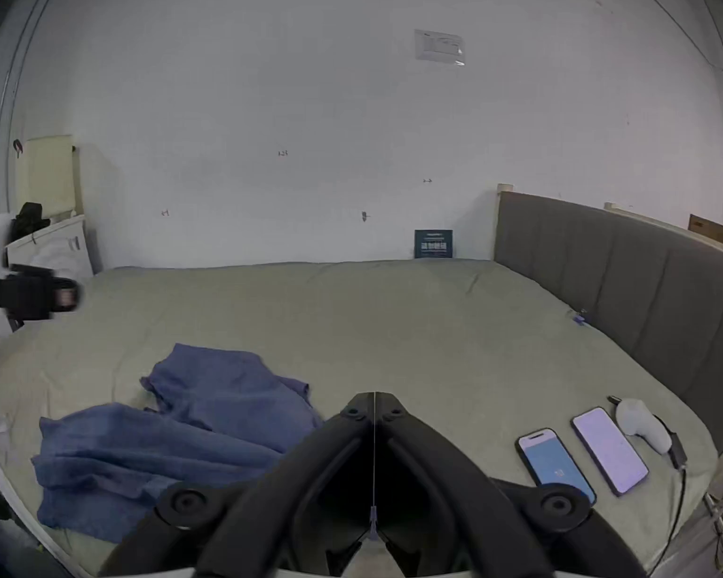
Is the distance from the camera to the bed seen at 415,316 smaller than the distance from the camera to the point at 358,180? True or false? true
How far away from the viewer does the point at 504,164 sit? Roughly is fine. Somewhere near 102 cm.
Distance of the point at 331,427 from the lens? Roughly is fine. Roughly 8 cm from the viewpoint.
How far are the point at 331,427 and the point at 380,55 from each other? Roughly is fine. My estimate is 127 cm.
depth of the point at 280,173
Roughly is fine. 102 cm.
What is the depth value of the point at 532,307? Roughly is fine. I'd say 62 cm.
